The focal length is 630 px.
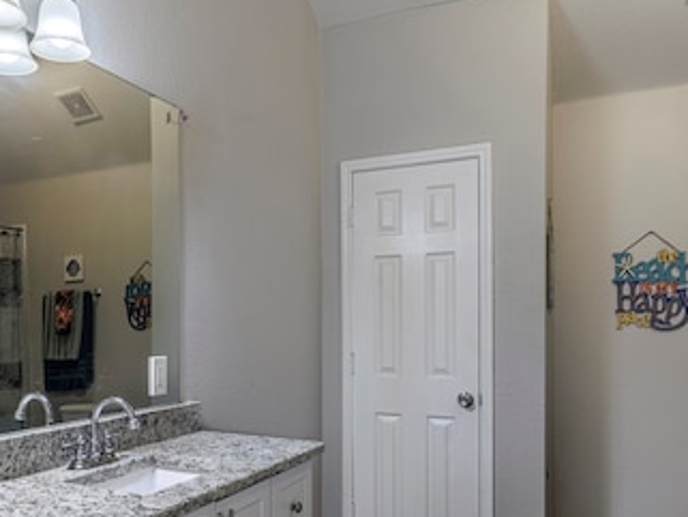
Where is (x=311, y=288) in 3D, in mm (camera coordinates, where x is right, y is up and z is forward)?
(-184, -167, 3368)

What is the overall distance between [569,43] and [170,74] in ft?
6.89

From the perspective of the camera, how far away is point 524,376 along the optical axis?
303 centimetres

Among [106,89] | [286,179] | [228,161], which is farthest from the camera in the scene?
[286,179]

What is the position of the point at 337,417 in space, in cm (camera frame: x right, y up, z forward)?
(-4, -85, 334)

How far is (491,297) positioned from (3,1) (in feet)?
7.71

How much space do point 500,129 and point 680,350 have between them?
1447 millimetres

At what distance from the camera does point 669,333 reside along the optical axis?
11.3 feet

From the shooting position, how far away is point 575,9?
132 inches

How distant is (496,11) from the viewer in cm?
325

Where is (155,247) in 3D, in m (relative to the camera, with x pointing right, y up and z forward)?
(-0.68, 0.04, 2.20)

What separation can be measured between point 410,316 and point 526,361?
0.58m

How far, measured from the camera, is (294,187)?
3238mm

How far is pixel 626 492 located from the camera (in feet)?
11.2

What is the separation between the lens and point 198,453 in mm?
1913

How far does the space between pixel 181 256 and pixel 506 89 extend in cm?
177

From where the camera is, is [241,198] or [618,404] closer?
[241,198]

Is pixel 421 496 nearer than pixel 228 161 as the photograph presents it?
No

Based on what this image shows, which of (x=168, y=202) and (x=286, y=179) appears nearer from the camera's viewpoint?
(x=168, y=202)

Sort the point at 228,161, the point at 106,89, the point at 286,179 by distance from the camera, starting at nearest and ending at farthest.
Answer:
the point at 106,89 < the point at 228,161 < the point at 286,179

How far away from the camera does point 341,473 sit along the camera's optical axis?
3.30 m

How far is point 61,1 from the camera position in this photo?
68.3 inches

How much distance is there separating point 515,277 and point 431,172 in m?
0.66
